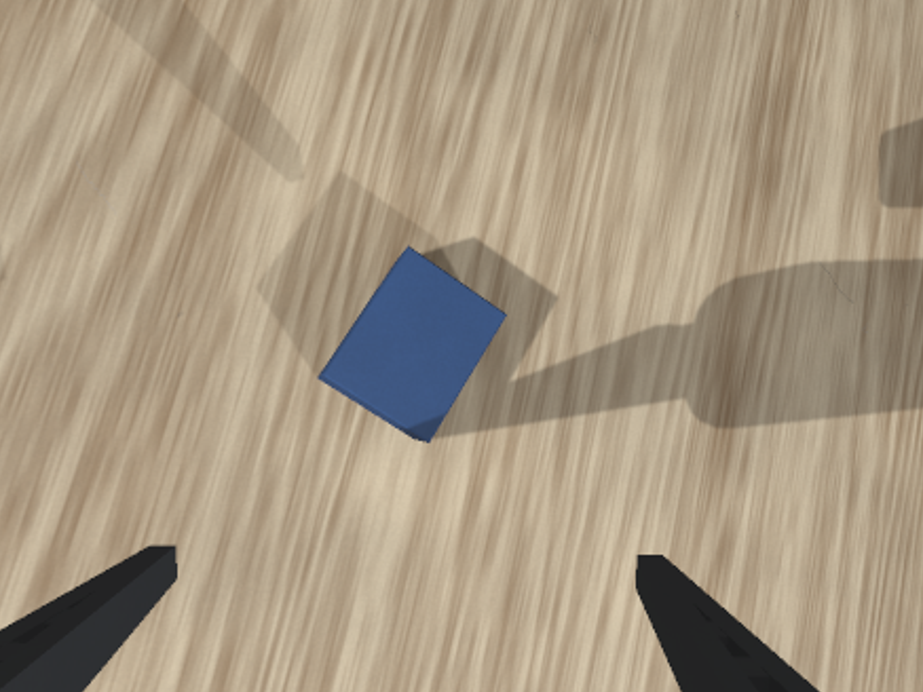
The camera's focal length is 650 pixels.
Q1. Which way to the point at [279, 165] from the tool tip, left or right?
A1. left

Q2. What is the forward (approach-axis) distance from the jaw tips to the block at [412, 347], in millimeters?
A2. 47mm

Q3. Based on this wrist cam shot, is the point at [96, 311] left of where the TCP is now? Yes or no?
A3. yes

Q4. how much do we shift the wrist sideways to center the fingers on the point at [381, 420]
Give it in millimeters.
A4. 12mm to the left

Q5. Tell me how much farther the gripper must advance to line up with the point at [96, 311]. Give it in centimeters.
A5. 4.7cm

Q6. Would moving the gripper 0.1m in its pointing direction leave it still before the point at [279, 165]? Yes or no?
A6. no

